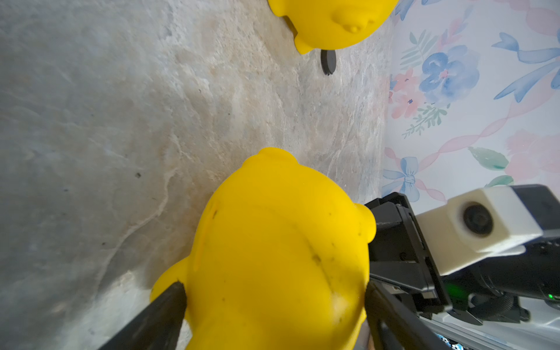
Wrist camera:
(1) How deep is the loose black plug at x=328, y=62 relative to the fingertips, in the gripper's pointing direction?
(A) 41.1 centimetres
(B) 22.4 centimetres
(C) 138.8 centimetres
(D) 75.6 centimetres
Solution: (B)
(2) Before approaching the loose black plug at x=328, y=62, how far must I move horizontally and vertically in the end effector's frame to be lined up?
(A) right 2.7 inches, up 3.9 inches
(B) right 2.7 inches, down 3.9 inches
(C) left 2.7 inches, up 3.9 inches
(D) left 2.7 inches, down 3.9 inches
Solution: (A)
